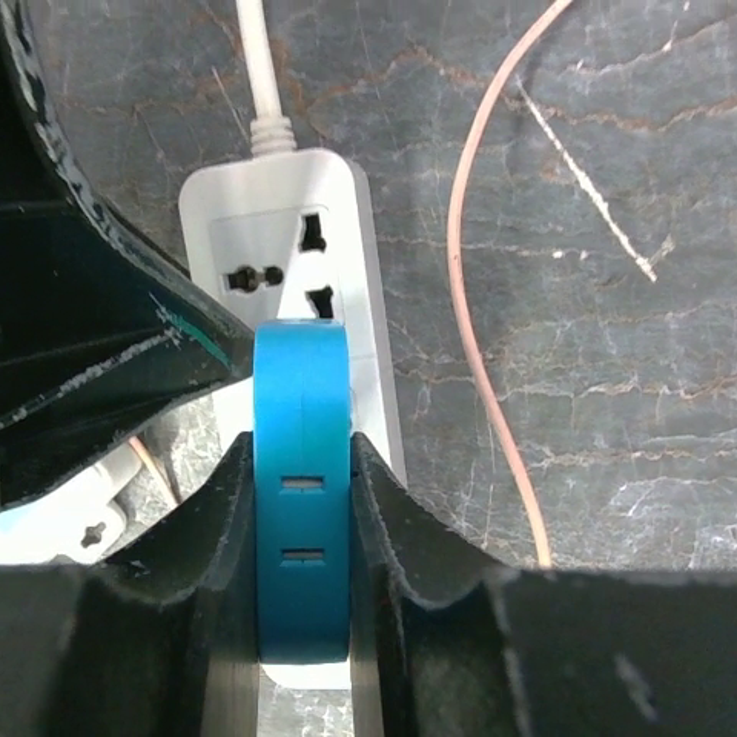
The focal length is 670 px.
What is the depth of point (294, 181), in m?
0.172
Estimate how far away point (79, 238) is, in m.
0.122
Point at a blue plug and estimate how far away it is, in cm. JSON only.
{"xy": [303, 461], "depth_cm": 11.3}
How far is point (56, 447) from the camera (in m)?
0.143
